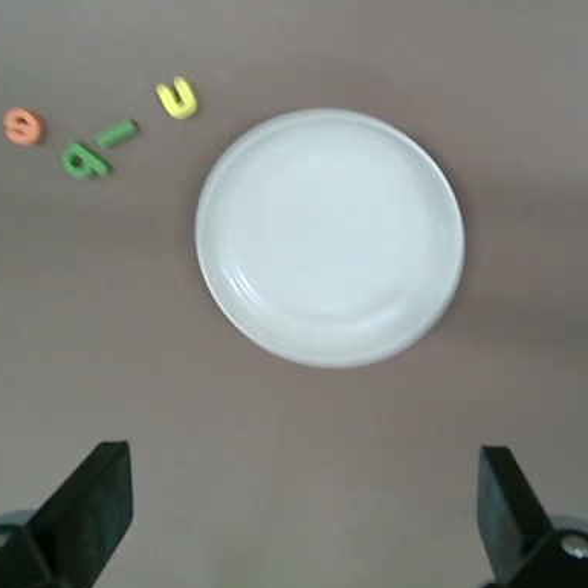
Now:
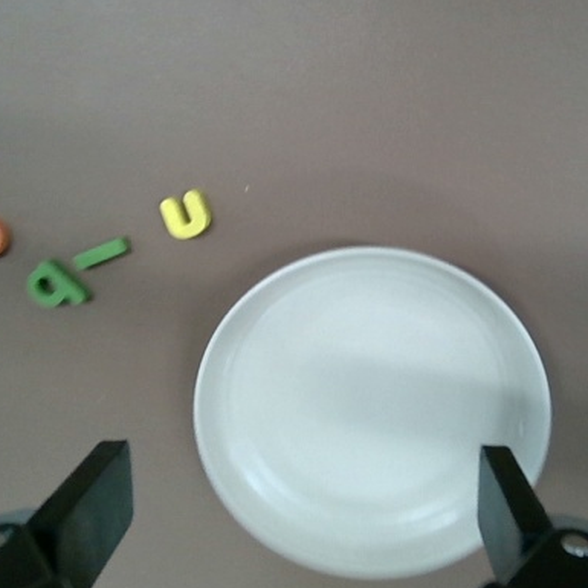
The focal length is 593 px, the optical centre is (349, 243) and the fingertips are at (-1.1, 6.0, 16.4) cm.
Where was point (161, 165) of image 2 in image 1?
[155, 61]
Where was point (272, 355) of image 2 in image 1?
[251, 204]
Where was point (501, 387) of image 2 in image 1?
[428, 223]
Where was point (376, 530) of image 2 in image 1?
[338, 334]
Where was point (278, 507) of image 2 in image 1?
[264, 318]
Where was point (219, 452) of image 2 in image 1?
[217, 279]
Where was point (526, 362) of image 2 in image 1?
[445, 202]
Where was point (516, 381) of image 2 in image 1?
[438, 215]
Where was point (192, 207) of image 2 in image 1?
[183, 93]
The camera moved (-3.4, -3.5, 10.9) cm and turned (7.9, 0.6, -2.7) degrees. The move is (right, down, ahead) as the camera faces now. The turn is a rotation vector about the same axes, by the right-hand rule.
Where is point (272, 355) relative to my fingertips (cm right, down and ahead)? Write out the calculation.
In image 1: (251, 204)
Lens distortion: small
With the camera's turn undone = (251, 204) rotated by (-7.9, -0.6, 2.7) degrees = (245, 281)
Shift in y = 281 - 355 = -74 px
Pixels from centre = 281 - 243 = 38 px
Depth = (focal length × move down - pixels from centre × move ahead) / shift = (593 × (-3.5) - 38 × 10.9) / (-74) = (-2075.5 - 414.2) / (-74) = -2489.7 / (-74) = 33.6 cm
Right of the camera = (x - centre x) × depth / focal length = (272 - 349) × 33.6 / 593 = -4.4 cm
Down from the camera = (y - centre y) × depth / focal length = (355 - 243) × 33.6 / 593 = 6.3 cm
Offset = (right, down, depth) - fingertips = (-4.4, 6.3, 33.6) - (-1.1, 6.0, 16.4) = (-3.3, 0.3, 17.2) cm
Is that point where the fingertips would close? no
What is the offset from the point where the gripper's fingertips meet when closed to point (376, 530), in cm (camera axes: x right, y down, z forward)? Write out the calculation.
In image 1: (338, 334)
Lens distortion: small
With the camera's turn undone = (338, 334) rotated by (-7.9, -0.6, 2.7) degrees = (325, 419)
Shift in y = 419 - 530 = -111 px
Pixels from centre = 419 - 243 = 176 px
Depth = (focal length × move down - pixels from centre × move ahead) / shift = (593 × (-3.5) - 176 × 10.9) / (-111) = (-2075.5 - 1918.4) / (-111) = -3993.9 / (-111) = 36.0 cm
Right of the camera ≈ 1.7 cm
Down from the camera ≈ 17.6 cm
Offset = (right, down, depth) - fingertips = (1.7, 17.6, 36.0) - (-1.1, 6.0, 16.4) = (2.8, 11.6, 19.6) cm
Is that point where the fingertips would close? no
